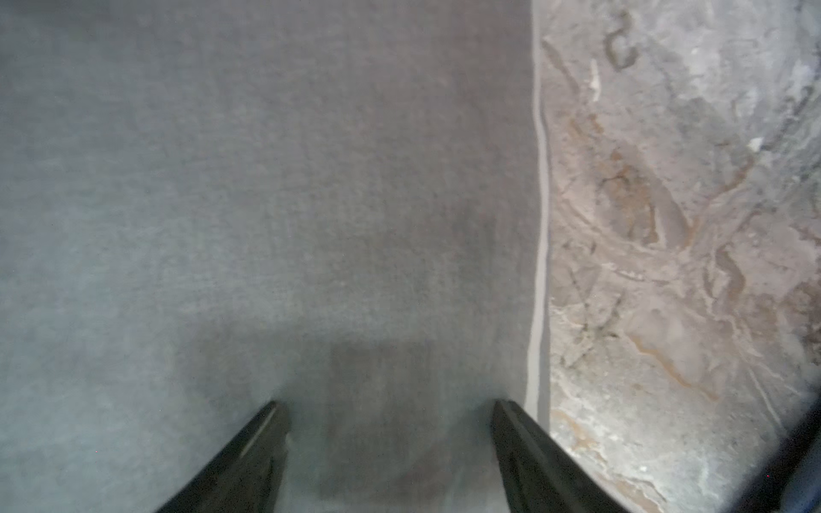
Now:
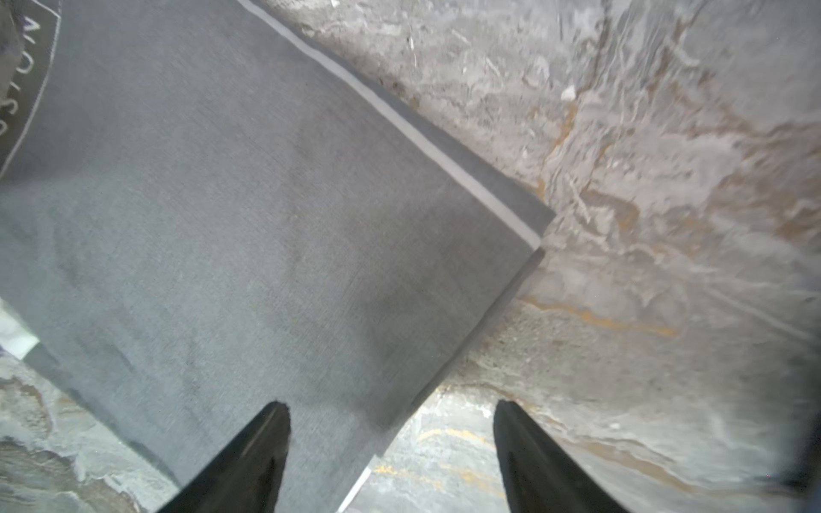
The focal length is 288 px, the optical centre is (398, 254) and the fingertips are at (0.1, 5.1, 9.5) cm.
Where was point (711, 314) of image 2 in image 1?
[741, 390]
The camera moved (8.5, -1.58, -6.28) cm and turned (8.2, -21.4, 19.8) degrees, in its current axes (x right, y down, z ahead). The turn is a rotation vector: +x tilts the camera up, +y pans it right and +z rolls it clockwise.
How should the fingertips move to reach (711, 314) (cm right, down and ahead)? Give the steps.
In image 1: (741, 390)
Lens distortion: small
Corrected for the turn = (741, 390) rotated by (-8.2, 21.4, -19.8) degrees = (1441, 314)
Disparity in x = 1441 - 711 = 730 px
Pixels from centre = 1441 - 398 = 1043 px
Depth = (focal length * move right - pixels from centre * move ahead) / disparity = (288 * 8.5 - 1043 * (-6.28)) / 730 = (2448 - (-6550.04)) / 730 = 8998.04 / 730 = 12.3 cm
Right of the camera ~ 13.4 cm
Down from the camera ~ 2.4 cm
From the fingertips = (right, down, depth) - fingertips = (13.4, 2.4, 12.3) - (0.1, 5.1, 9.5) = (13.3, -2.7, 2.8) cm
If I closed now, would that point be between the fingertips? no
